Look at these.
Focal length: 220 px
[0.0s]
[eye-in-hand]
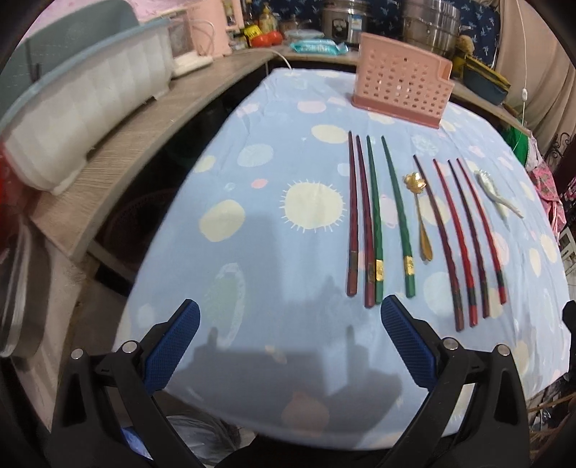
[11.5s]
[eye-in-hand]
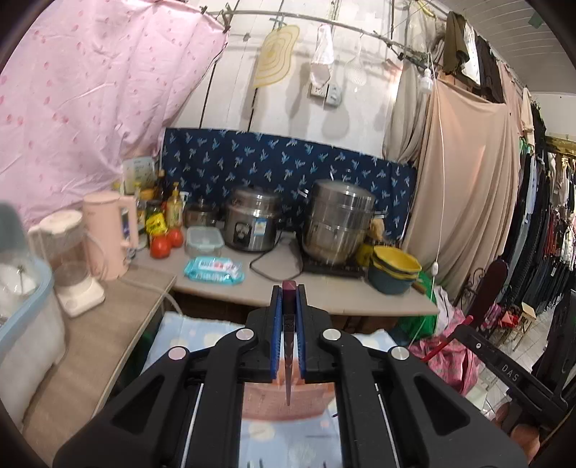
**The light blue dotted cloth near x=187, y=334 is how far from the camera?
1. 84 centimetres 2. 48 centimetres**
2

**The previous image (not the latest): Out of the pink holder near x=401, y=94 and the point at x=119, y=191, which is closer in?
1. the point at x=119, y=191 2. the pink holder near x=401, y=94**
1

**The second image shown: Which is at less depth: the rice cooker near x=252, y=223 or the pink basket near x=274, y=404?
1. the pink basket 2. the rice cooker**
1

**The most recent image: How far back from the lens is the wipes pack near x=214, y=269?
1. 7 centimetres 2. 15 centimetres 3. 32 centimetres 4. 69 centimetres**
4

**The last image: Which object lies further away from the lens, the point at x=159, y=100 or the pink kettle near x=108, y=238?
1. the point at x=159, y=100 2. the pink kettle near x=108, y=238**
1

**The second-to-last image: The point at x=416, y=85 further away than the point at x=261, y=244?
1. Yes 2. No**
1

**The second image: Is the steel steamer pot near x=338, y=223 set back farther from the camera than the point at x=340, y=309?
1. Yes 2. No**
1

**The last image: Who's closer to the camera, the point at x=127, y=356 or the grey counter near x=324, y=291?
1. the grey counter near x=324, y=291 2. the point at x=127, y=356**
2

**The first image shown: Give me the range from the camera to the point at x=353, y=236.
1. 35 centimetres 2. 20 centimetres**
2

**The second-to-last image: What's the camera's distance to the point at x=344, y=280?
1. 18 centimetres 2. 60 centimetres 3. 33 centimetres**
1

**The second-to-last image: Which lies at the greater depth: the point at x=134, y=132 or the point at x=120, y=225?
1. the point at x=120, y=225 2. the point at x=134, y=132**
1

